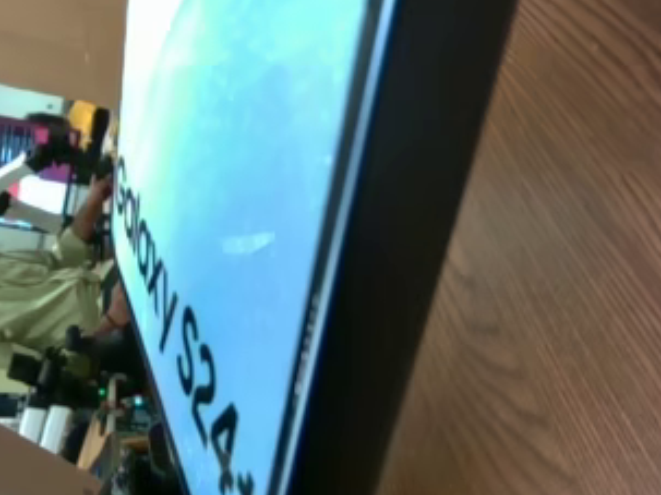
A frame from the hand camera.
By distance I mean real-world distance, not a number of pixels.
<question>how far between the point at (x=625, y=256) and the point at (x=572, y=11)
No need to be exact.</question>
<answer>140 millimetres.</answer>
<question>What's the distance from my viewpoint to the point at (x=605, y=371)? No need to be exact.</question>
<answer>338 millimetres.</answer>
<question>Depth reading at the point at (x=439, y=35)? No need to be exact.</question>
<answer>38 millimetres.</answer>
<question>Tell me how far into the scene the point at (x=539, y=212) sits, measured from the camera. No need to be exact.</question>
<answer>396 millimetres.</answer>
<question>Pick the nearer of the point at (x=625, y=256) and the point at (x=572, y=11).</question>
<answer>The point at (x=625, y=256).</answer>
<question>I want to know how far the point at (x=620, y=49) is from the point at (x=539, y=212). No need to be exact.</question>
<answer>87 millimetres.</answer>
<question>How far off is the point at (x=620, y=49) from whoever took this picture? No need to be exact.</question>
<answer>363 millimetres.</answer>
